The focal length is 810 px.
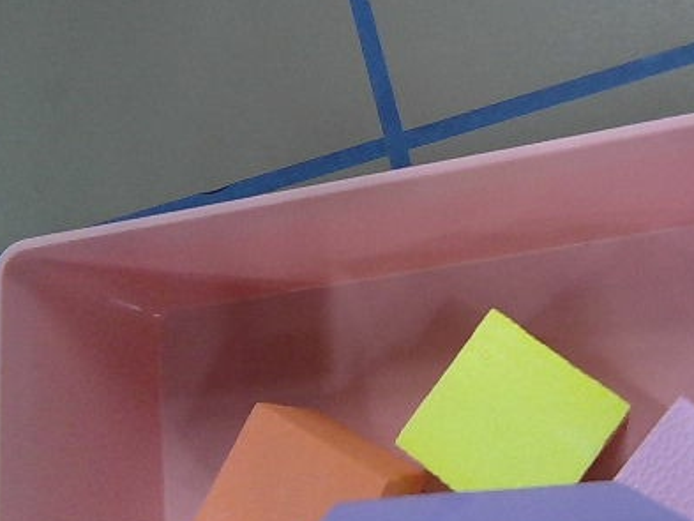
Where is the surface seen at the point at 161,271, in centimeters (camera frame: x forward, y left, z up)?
(35.6, 7.8, -0.4)

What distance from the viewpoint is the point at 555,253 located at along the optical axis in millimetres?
355

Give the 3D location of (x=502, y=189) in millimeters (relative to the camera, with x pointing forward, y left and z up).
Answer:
(296, -57, 26)

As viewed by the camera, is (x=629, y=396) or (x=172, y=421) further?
(x=172, y=421)

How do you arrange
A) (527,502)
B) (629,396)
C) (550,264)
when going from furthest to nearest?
(550,264)
(629,396)
(527,502)

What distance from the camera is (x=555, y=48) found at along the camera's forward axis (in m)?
0.381

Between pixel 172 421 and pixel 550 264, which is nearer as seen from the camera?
pixel 550 264

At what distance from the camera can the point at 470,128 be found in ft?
1.263

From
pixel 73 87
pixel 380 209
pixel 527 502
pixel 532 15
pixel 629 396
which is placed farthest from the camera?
pixel 73 87

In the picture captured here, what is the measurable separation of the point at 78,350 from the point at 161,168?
119 mm

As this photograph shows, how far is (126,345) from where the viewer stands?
382 millimetres

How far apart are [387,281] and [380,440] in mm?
72

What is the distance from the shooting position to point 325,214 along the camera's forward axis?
30.9cm

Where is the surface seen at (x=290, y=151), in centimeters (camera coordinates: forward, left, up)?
(41.3, 2.8, 5.5)

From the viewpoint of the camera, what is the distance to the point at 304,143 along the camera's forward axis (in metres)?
0.411

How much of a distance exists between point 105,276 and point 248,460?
0.102 meters

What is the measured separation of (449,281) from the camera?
36.7cm

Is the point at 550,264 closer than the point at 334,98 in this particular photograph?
Yes

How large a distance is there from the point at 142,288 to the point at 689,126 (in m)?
0.242

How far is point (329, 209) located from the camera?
0.996 feet

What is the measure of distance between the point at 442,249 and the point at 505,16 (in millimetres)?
127

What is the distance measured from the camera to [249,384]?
386 millimetres

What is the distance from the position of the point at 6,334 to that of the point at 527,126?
23.7cm
